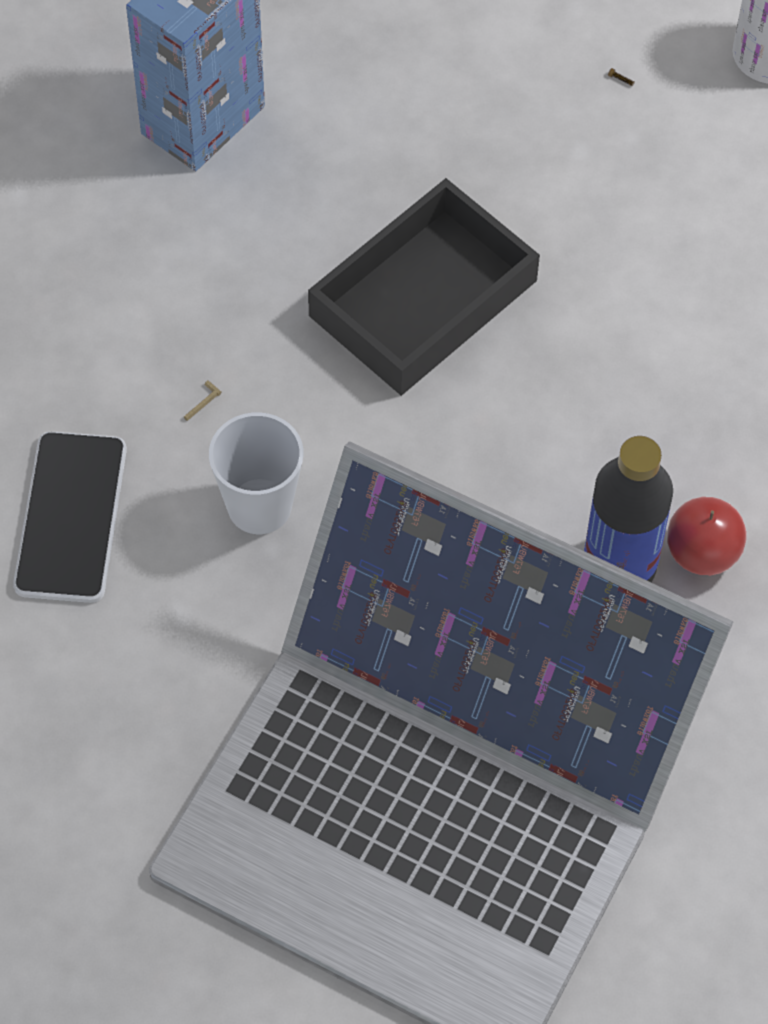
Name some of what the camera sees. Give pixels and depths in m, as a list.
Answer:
- phone (70, 517): 2.025 m
- bottle (631, 509): 1.897 m

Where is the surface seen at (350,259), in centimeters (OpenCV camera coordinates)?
(-2.7, -20.2, 210.6)

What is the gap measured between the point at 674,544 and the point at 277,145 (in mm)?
504

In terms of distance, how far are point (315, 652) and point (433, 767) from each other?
12.4 cm

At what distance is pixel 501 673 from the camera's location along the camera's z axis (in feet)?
6.227

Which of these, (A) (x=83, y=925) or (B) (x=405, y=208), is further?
(B) (x=405, y=208)

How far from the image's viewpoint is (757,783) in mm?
1934

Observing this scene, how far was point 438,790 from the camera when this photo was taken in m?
1.916

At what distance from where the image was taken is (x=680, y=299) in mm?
2137

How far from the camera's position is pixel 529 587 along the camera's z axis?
186.0 centimetres

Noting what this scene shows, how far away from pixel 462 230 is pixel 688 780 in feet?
1.679

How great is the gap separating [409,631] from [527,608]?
0.321 feet

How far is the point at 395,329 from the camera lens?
211.7cm

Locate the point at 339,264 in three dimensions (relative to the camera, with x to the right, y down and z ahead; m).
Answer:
(-0.036, -0.198, 2.104)

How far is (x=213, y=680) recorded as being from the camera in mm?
1970

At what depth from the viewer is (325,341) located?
6.936 feet
